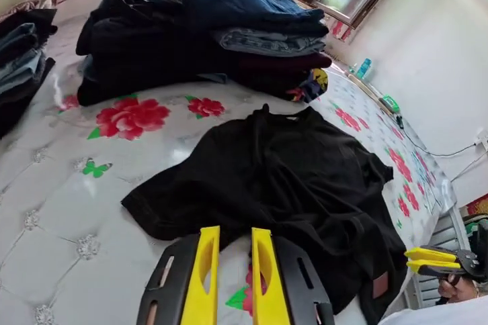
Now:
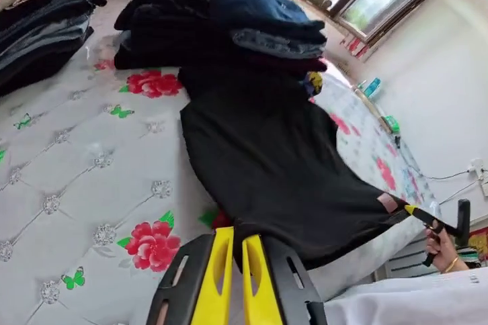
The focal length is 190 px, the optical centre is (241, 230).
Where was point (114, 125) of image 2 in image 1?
[91, 189]
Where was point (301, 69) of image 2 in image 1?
[303, 68]
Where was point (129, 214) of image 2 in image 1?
hidden
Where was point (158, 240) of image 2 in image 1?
out of view
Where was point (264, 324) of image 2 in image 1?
moved
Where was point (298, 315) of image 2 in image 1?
moved
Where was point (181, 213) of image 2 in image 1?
hidden
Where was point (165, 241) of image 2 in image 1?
out of view
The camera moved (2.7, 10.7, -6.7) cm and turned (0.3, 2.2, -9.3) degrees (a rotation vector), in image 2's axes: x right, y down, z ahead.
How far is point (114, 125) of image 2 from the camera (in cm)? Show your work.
Match in image 1: (91, 189)
Lens distortion: too large to triangulate
Estimated depth ≈ 27.8 cm
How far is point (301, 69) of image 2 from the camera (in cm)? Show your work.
Match in image 1: (303, 68)
Lens distortion: too large to triangulate
Estimated depth ≈ 45.6 cm
